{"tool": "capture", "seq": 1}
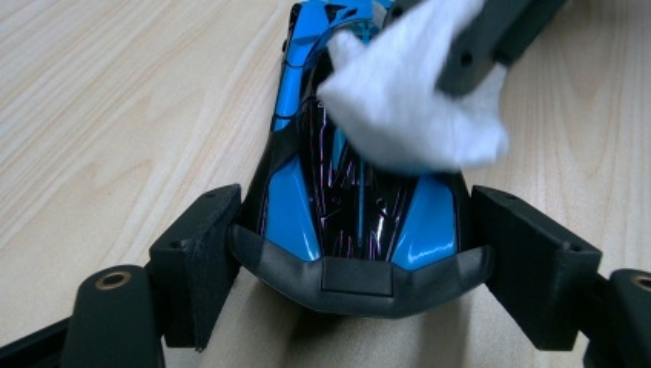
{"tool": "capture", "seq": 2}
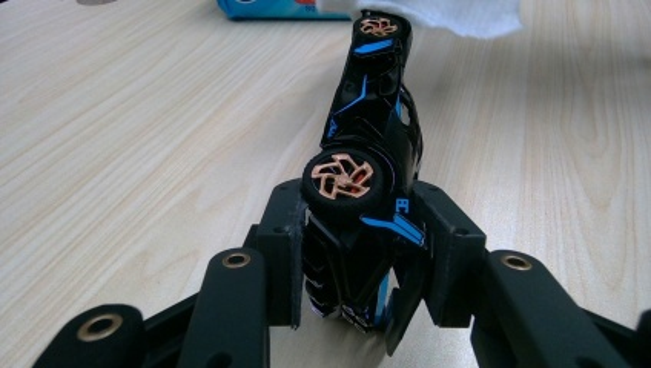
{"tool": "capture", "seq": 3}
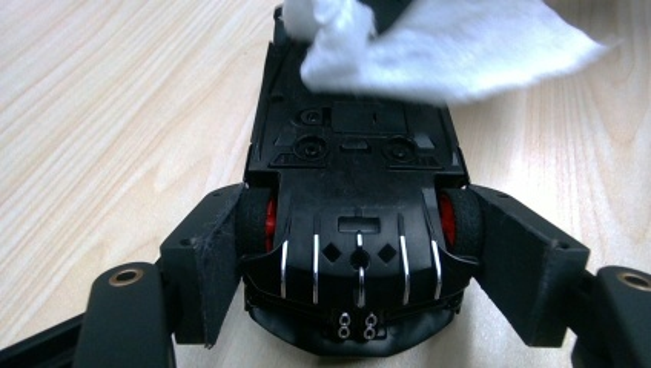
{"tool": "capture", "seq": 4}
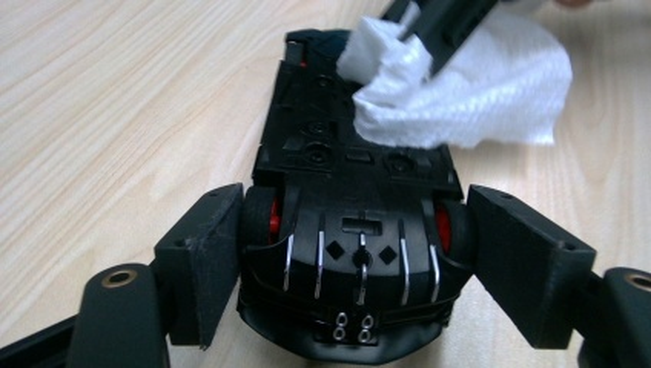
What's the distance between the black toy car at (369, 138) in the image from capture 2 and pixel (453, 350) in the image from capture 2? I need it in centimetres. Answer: 8.6 cm.
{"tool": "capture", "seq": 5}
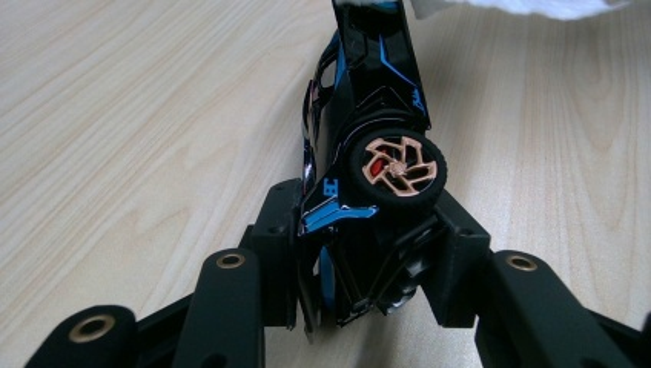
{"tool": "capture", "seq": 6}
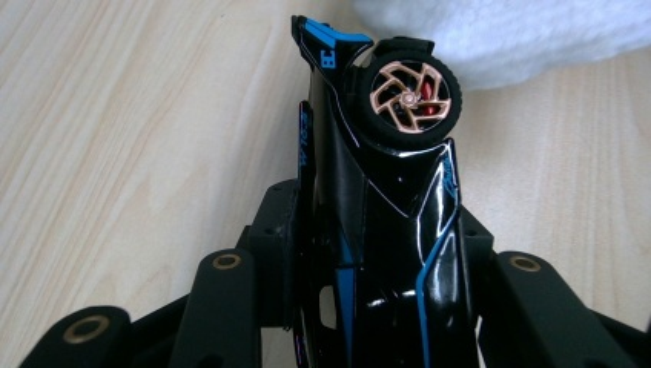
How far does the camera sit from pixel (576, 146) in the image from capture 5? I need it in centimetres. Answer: 15.6 cm.
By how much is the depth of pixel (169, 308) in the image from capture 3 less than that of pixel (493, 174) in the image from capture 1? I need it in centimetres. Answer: 6.8 cm.
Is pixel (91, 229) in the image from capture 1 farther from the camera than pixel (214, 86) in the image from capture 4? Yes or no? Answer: No.
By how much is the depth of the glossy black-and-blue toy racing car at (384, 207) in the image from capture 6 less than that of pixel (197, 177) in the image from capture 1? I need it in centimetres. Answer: 6.8 cm.
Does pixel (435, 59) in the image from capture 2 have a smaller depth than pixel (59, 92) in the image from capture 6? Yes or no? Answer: No.
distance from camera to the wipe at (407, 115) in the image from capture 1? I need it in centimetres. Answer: 7.1 cm.
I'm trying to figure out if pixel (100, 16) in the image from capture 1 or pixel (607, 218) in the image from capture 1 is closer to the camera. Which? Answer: Pixel (607, 218) in the image from capture 1.
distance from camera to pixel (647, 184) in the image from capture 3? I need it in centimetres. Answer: 12.5 cm.
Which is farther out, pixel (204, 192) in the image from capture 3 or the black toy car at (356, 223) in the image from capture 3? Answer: Pixel (204, 192) in the image from capture 3.
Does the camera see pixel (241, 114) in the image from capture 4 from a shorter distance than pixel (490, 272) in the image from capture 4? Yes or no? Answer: No.
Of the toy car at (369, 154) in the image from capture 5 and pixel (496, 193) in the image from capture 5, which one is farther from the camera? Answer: Pixel (496, 193) in the image from capture 5.
